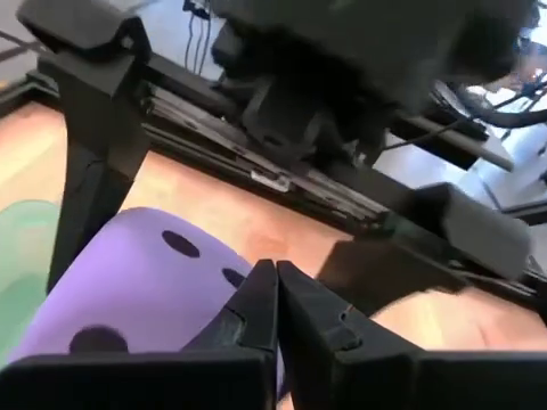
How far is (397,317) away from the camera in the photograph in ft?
1.311

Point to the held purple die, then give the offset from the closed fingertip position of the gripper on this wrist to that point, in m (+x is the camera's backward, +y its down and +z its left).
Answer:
(146,284), offset (0.002, 0.003, 0.038)

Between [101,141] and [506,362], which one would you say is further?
[101,141]

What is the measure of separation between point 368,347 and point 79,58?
0.107 meters

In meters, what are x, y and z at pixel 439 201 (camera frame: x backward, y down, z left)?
(-0.121, -0.001, -0.052)

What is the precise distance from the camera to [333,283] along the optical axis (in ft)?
0.447

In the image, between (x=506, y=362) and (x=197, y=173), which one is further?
(x=197, y=173)

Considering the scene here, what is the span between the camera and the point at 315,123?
110mm

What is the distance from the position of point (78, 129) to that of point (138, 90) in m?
0.024

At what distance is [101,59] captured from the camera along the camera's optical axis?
10.7 centimetres

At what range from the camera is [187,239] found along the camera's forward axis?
5.34 inches

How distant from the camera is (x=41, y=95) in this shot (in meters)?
0.413

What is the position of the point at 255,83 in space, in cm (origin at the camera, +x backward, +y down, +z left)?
(-11.3, -3.7, 0.6)

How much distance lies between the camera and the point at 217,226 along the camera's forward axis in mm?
387

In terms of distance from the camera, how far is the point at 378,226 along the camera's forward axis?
5.24 inches

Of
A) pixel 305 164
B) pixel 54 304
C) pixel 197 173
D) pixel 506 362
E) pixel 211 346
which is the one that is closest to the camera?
pixel 506 362

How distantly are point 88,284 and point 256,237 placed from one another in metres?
0.297

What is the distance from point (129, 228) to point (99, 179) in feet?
0.063
